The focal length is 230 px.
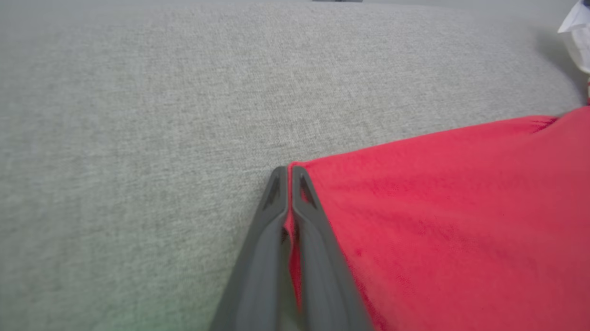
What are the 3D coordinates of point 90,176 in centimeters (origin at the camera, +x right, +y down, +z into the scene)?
(-7.9, 0.4, 8.9)

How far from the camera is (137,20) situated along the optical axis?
0.137 meters

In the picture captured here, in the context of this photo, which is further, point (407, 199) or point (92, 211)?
point (407, 199)

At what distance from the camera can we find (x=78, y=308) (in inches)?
2.80

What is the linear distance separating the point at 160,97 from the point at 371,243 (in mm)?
116

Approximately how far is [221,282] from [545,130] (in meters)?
0.206

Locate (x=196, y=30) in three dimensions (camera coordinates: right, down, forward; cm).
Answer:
(-6.1, -8.3, 13.9)

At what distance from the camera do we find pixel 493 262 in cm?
9.5

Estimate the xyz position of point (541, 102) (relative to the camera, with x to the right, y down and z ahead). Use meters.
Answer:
(0.177, -0.046, 0.157)

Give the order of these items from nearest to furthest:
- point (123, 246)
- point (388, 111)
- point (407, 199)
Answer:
point (123, 246)
point (407, 199)
point (388, 111)

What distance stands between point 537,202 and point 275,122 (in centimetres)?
13.7

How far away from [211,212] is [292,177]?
0.034m

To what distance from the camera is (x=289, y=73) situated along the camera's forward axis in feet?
0.426

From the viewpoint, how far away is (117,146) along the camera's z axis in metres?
0.096

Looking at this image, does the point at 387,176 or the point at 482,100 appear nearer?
the point at 387,176

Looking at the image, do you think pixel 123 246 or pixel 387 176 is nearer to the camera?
pixel 123 246

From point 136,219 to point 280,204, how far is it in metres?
0.054

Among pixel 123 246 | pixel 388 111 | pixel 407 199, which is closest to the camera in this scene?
pixel 123 246

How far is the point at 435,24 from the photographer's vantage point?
0.612 feet

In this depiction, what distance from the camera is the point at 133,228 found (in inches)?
3.28

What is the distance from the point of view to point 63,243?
78 millimetres

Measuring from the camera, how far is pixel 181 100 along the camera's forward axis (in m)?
0.111

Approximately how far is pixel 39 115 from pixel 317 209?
12.7cm
